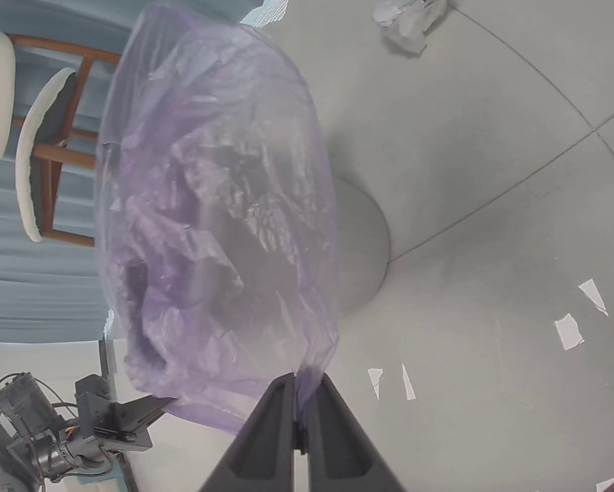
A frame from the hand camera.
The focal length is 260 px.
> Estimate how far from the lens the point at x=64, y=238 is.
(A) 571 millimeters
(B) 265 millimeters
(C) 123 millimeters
(A) 571 millimeters
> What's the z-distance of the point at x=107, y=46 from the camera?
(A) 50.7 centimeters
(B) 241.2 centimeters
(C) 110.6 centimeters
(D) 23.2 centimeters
(A) 50.7 centimeters
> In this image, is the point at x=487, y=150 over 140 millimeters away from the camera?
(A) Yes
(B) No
(A) Yes
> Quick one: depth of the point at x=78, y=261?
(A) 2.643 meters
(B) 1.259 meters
(B) 1.259 meters
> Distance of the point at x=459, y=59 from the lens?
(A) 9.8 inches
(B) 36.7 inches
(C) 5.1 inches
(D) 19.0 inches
(A) 9.8 inches
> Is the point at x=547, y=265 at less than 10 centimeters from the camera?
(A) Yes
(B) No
(B) No
